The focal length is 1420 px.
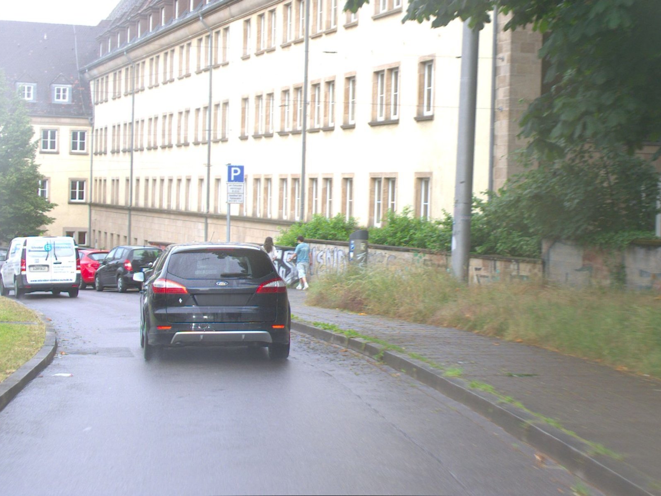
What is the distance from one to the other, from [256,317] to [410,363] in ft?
6.19

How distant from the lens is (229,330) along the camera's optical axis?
16368 millimetres

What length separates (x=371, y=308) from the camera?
27365 mm

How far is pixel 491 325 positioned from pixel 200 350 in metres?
5.27

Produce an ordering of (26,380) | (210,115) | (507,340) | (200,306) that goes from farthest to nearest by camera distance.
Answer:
(210,115) → (507,340) → (200,306) → (26,380)

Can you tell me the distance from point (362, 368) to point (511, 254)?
2030 centimetres

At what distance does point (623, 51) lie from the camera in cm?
1988

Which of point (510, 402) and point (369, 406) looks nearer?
point (510, 402)

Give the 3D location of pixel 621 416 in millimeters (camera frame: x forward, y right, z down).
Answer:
(10909, 2242, 1286)

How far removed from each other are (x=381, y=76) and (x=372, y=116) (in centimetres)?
168

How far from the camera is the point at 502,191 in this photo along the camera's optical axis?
40.1 meters

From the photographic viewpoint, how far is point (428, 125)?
47720 mm

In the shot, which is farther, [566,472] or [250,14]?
[250,14]

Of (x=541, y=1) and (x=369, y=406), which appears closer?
(x=369, y=406)

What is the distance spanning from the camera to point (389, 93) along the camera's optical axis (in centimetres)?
5175

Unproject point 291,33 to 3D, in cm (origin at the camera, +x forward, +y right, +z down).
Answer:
(6328, -173, -953)

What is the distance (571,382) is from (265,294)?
445 cm

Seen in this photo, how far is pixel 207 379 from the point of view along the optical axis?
16.0m

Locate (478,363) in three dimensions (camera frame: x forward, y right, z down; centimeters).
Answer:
(1547, 162, 125)

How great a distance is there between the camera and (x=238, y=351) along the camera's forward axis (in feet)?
56.3

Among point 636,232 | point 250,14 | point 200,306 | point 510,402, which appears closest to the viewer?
point 510,402

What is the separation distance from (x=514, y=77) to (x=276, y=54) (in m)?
25.5

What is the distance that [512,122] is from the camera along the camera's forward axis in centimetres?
4152
